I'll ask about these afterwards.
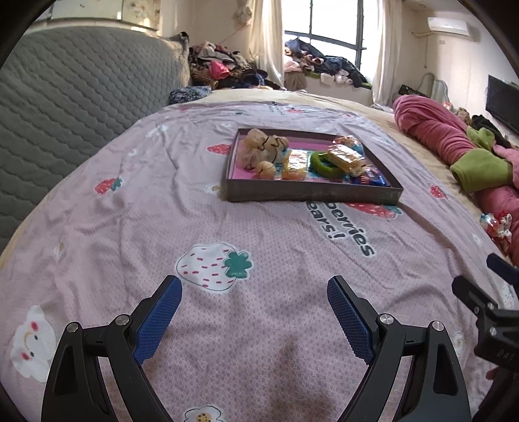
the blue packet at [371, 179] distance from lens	0.297 m
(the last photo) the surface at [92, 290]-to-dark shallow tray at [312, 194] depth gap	0.133 m
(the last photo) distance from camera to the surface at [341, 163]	0.309 m
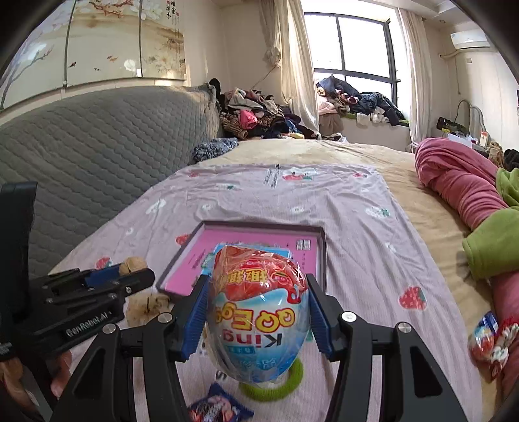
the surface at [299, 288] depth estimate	0.088 m
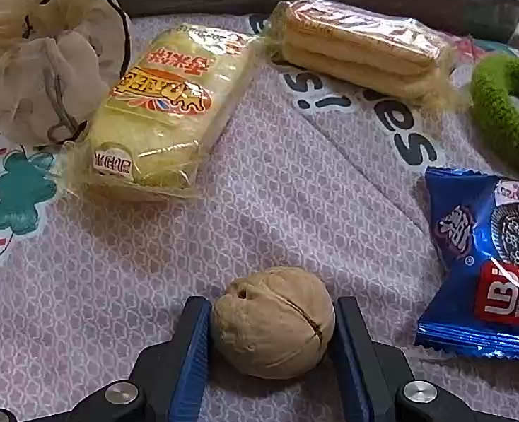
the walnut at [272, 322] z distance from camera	0.102 m
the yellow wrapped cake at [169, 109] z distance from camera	0.133 m
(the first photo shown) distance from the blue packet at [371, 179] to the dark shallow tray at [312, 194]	0.121 m
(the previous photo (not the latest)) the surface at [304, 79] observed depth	1.898 m
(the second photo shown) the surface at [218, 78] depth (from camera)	1.910 m
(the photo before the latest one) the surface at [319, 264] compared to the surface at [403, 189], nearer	the surface at [319, 264]
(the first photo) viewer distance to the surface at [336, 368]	0.114 m
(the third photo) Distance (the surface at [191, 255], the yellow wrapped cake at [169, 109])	0.046 m
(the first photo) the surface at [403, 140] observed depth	0.631 m
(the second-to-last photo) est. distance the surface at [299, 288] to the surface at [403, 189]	0.799 m
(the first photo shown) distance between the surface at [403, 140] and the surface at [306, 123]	0.480 m
